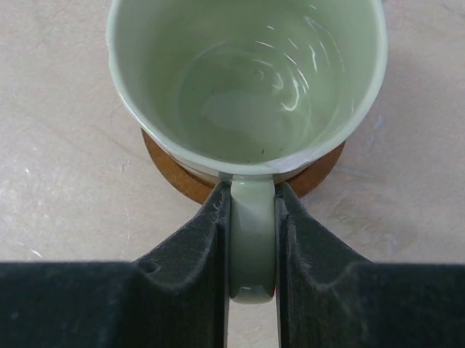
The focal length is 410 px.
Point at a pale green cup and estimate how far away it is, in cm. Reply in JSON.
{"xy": [248, 43], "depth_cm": 17.9}
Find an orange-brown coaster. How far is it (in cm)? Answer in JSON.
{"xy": [196, 188], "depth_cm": 20.8}
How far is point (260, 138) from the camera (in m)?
0.190
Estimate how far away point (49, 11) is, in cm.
22.5
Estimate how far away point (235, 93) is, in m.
0.191
